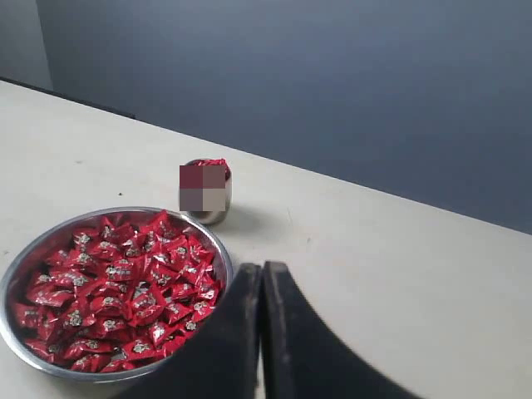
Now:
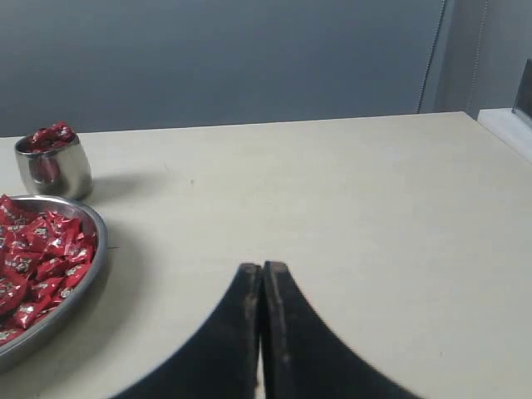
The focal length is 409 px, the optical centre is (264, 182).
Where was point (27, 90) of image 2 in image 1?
[191, 75]
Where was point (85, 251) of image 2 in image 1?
[212, 292]
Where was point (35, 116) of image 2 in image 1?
[189, 98]
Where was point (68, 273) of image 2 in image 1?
[195, 306]
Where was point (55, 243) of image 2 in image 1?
[190, 271]
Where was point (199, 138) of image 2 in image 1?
[325, 189]
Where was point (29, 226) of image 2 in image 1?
[174, 242]
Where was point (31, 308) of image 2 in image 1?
[163, 330]
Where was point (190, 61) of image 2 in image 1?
[339, 95]
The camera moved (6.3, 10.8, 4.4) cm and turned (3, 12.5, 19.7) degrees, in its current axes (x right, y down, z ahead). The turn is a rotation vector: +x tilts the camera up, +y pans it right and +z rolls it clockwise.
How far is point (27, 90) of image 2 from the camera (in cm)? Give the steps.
Match in image 1: (191, 75)
Lens distortion: small
With the camera's turn undone = (191, 75) rotated by (-3, -12.5, -19.7) degrees = (65, 139)
Disparity in y = 139 - 90 = 49 px
Pixels from centre = 139 - 182 = -43 px
Depth = (focal length × move down - pixels from centre × move ahead) / disparity = (409 × 10.8 - (-43) × 4.4) / 49 = (4417.2 - (-189.2)) / 49 = 4606.4 / 49 = 94.0 cm
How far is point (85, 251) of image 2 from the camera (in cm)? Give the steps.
Match in image 1: (212, 292)
Lens distortion: small
With the camera's turn undone = (212, 292) rotated by (-3, -12.5, -19.7) degrees = (165, 348)
Disparity in y = 348 - 251 = 97 px
Pixels from centre = 348 - 182 = 166 px
Depth = (focal length × move down - pixels from centre × move ahead) / disparity = (409 × 10.8 - 166 × 4.4) / 97 = (4417.2 - 730.4) / 97 = 3686.8 / 97 = 38.0 cm
